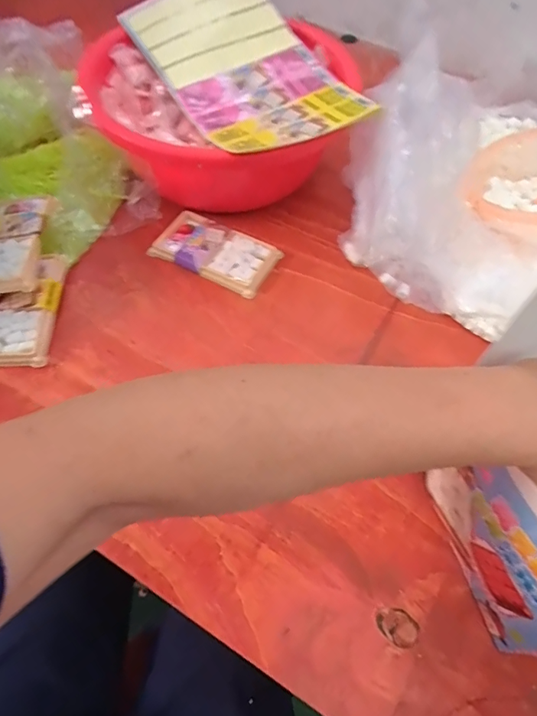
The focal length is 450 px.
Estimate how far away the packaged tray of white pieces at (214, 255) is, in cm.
52.2
